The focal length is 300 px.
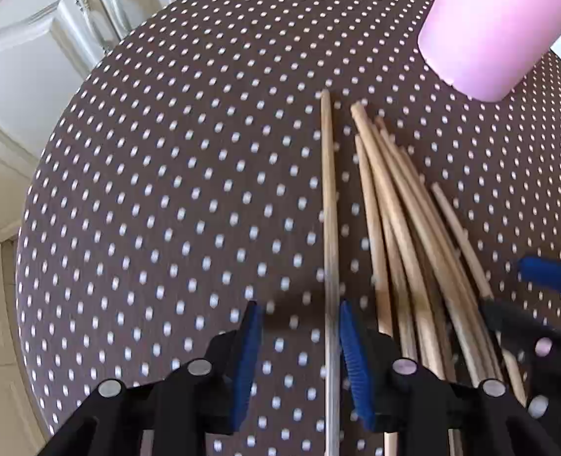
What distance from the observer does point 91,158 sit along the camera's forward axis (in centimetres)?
14.2

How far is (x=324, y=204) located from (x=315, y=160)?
0.02 metres

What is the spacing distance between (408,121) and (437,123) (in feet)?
0.06

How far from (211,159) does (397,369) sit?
0.392ft

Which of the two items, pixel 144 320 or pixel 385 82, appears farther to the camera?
pixel 385 82

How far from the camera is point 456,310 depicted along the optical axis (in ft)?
0.39

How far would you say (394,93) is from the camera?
6.04 inches

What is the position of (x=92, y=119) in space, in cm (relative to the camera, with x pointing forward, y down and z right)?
(15.0, -6.6, -11.6)

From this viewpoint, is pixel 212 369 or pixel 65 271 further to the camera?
pixel 65 271

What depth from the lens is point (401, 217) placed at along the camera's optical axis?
12.9 centimetres

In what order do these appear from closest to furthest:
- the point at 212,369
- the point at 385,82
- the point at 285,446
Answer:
the point at 212,369, the point at 285,446, the point at 385,82

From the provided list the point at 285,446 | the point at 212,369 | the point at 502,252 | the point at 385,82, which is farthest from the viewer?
the point at 385,82

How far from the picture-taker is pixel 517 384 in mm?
108

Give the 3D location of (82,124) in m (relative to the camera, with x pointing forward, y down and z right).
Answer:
(0.148, -0.063, -0.122)

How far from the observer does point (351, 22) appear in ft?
0.56

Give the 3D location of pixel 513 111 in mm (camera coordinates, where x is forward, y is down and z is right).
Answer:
(155, -84, 163)

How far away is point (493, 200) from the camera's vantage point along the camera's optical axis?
5.44 inches

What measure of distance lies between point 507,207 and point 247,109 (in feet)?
0.52

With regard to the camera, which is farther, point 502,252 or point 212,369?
point 502,252

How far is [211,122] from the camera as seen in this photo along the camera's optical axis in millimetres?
147

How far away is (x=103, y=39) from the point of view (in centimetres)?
33.9

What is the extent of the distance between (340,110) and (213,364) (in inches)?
5.24

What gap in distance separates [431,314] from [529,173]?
0.12 metres
